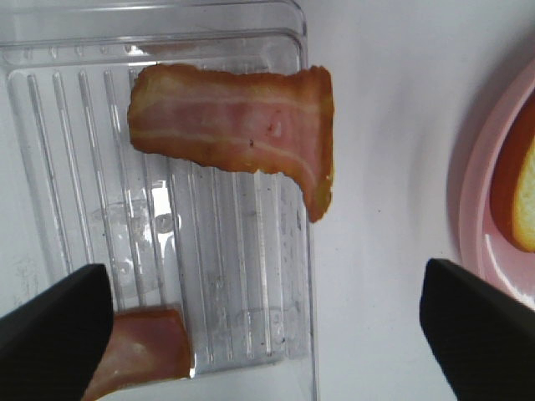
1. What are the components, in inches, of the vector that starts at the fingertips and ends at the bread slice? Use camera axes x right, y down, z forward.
5.0, -1.3, 3.7
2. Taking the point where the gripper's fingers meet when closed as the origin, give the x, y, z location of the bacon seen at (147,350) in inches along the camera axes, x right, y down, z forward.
-2.5, 2.3, 4.0
